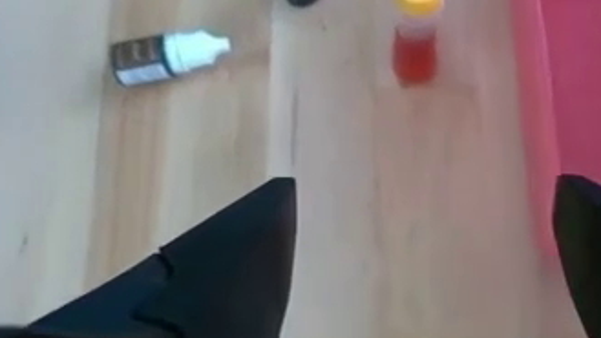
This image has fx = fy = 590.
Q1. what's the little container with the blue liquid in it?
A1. the liquid in the little container is actually red, not blue.

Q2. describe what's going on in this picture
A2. a gripper's dark fingers reach in from the bottom over a light wooden surface. a few small items sit toward the top, including a little dropper-style bottle lying on its side and a small container of red stuff. part of something bright pink runs along the right edge.

Q3. Give me the range from the camera to the orange-capped bottle at pixel (417, 22). No need to be exact.
A3. 21 centimetres

Q4. What's the depth to the spot at (510, 242)? No need to be exact.
A4. 23 centimetres

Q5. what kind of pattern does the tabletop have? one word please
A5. woodgrain

Q6. Looking at this photo, is the spot at (490, 145) or the spot at (225, 216) farther from where the picture was taken?
A6. the spot at (490, 145)

